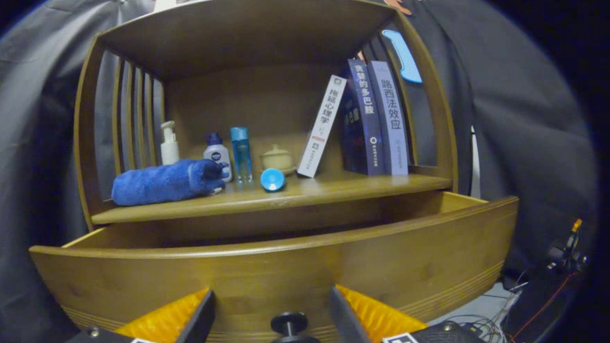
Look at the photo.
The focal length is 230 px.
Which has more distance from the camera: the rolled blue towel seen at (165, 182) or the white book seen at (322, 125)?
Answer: The white book
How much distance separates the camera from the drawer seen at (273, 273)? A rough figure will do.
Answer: 5 inches
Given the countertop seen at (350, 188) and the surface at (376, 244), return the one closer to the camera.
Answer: The surface at (376, 244)
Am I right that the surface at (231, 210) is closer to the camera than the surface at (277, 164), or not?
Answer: Yep
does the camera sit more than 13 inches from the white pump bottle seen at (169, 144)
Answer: Yep
